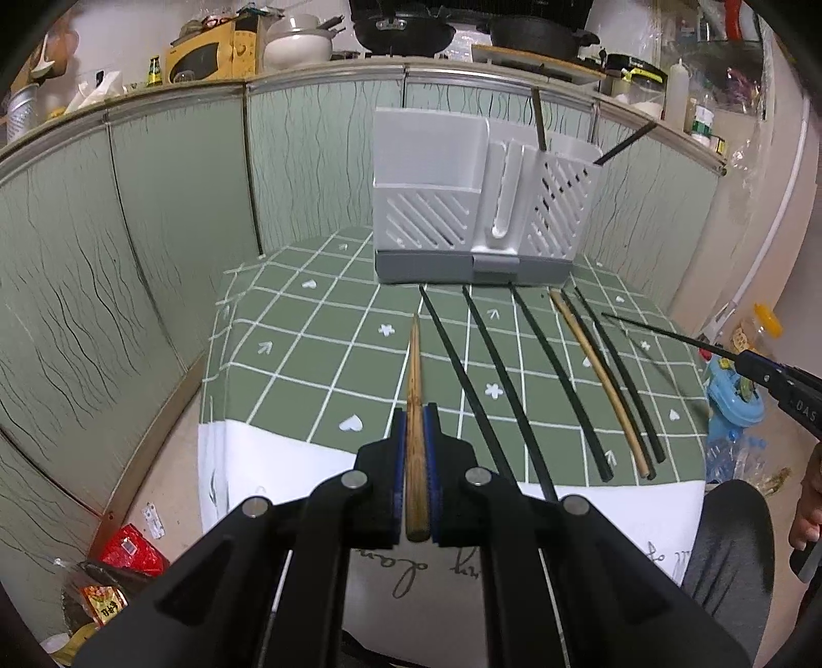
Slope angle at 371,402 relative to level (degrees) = 0
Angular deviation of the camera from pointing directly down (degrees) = 49
